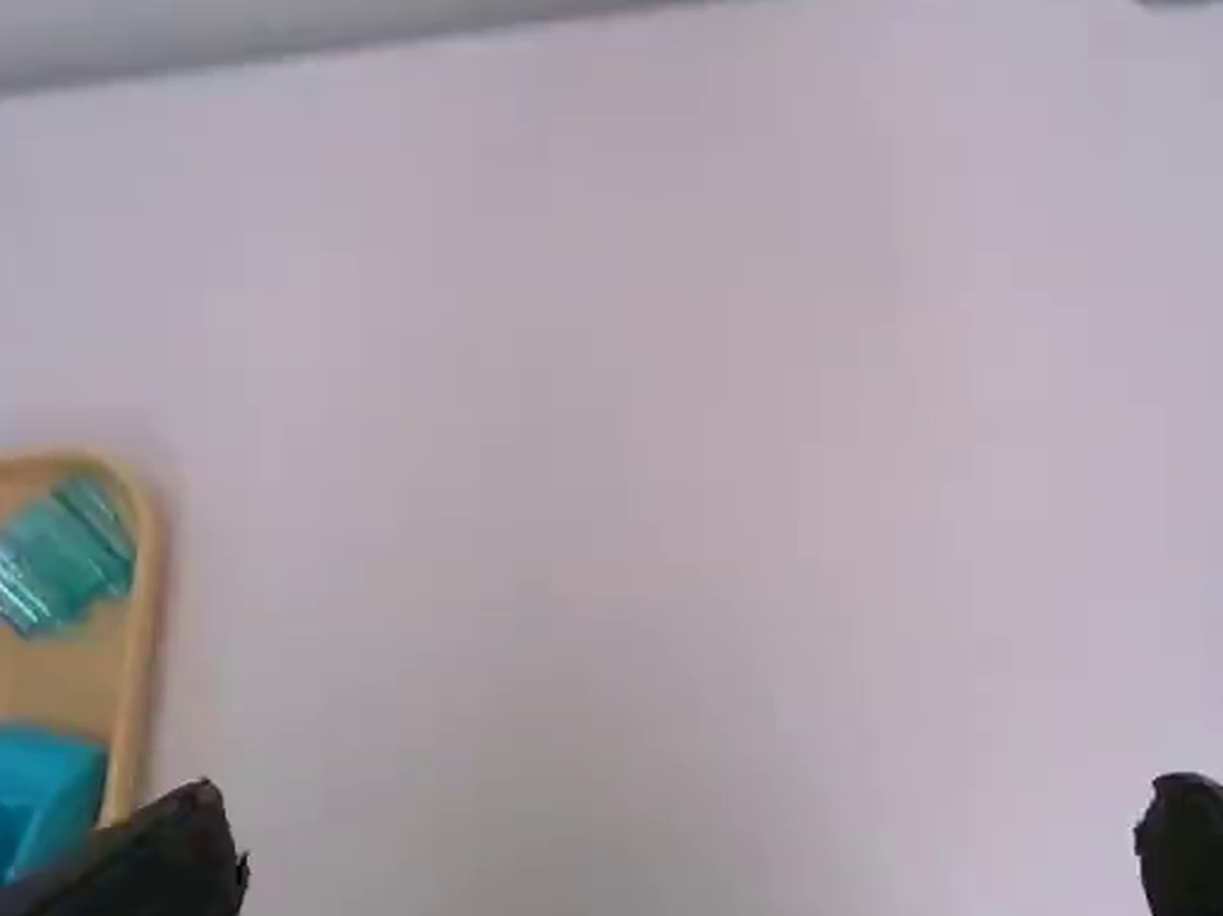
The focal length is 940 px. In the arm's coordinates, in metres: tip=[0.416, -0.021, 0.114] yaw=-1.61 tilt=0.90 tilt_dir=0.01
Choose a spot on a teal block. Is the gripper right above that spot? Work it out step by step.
Teal block: at (3, 814)
Going straight down, the gripper lands at: (733, 889)
Gap right in the picture ≈ -0.169 m
Gap up in the picture ≈ 0.016 m
Picture right, in the arm's axes = (cos(yaw), sin(yaw)) = (cos(-1.61), sin(-1.61)) = (-0.039, -0.999)
Picture up, in the arm's axes = (-sin(yaw), cos(yaw)) = (0.999, -0.039)
Move = gap right · picture right + gap up · picture up = -0.169 · (-0.039, -0.999) + 0.016 · (0.999, -0.039) = (0.023, 0.168) m
New position = tip + move = (0.416, -0.021) + (0.023, 0.168) = (0.439, 0.147) m
Distance to move = √(0.023² + 0.168²) = 0.170 m
Lined up (within 0.02 m)? 0.170 ≥ 0.02, so no
